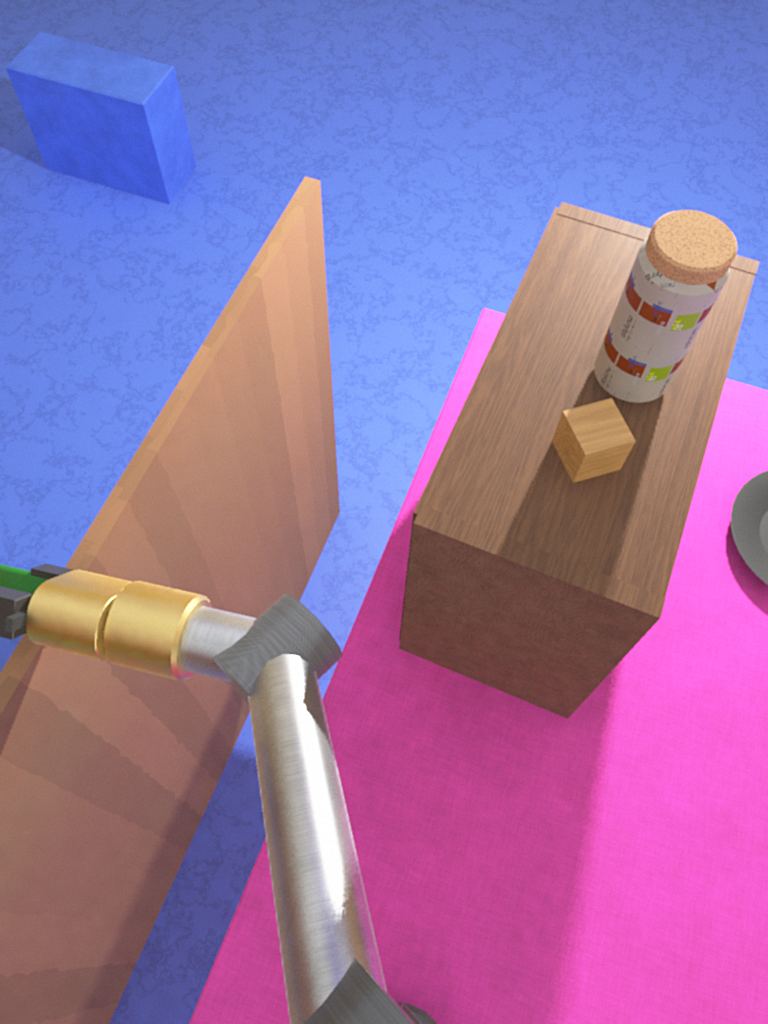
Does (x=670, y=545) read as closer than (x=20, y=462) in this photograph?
Yes

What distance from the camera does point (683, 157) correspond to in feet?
7.604

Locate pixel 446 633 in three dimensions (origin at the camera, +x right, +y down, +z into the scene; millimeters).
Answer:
(58, 112, 739)

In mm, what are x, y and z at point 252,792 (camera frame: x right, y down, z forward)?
(-241, 515, 1472)

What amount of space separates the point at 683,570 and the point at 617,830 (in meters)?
0.289

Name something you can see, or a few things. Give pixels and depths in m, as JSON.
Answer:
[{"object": "block", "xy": [592, 440], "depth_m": 0.571}]

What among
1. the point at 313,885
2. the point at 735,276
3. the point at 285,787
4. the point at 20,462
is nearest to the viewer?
the point at 313,885

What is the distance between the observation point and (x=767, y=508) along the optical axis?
914 mm

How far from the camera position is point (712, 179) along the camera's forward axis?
7.468ft

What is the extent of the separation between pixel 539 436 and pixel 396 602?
0.993ft

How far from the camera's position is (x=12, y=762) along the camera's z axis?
71.8 centimetres

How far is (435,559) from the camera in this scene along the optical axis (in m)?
0.617

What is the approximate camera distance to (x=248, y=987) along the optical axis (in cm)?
68.7

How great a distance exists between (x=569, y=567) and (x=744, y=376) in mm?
1612

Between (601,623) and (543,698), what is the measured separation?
21.2 cm

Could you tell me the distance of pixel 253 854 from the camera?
142.3cm

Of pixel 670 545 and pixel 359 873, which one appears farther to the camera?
pixel 670 545

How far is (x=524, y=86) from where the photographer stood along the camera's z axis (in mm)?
2456
